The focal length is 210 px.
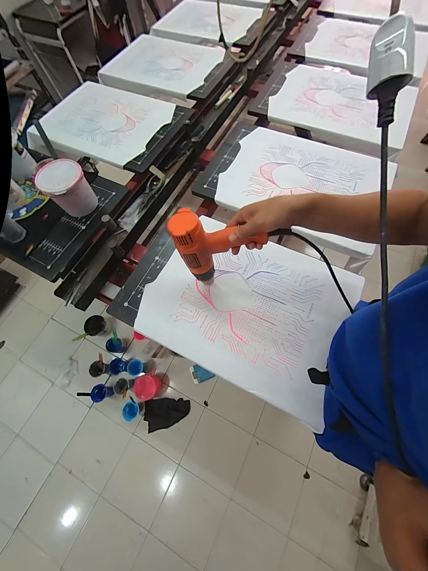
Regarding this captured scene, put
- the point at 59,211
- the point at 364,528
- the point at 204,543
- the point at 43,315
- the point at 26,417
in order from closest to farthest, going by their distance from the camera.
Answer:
the point at 59,211 < the point at 364,528 < the point at 204,543 < the point at 26,417 < the point at 43,315

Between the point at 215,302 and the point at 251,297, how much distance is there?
0.10m

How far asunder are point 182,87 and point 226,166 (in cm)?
65.2

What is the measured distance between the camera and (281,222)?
0.35m

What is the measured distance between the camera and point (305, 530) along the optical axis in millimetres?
1092

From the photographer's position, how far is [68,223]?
2.275 ft

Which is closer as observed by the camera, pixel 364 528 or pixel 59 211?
pixel 59 211

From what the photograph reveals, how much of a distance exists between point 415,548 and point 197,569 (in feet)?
4.60

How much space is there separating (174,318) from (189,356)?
106 mm

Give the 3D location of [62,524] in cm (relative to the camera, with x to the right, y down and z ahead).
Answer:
(-80.2, 126.0, 109.3)

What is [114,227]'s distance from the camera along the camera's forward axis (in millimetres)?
649

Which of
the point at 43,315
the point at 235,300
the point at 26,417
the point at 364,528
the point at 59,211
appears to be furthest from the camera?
the point at 43,315

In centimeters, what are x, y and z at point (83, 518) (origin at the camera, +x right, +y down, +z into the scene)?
(-71.0, 126.7, 112.8)

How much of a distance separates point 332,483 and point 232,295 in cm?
134.1

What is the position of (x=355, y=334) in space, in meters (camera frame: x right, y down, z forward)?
(0.238, 0.082, 0.349)

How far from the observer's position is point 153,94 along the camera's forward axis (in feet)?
3.29

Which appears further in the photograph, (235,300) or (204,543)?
(204,543)

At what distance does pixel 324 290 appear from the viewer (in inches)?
22.32

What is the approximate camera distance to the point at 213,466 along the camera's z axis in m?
1.19

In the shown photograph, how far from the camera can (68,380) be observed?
133.3cm

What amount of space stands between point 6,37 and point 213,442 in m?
2.56

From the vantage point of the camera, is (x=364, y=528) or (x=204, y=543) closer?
(x=364, y=528)

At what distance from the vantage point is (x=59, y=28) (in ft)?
5.43
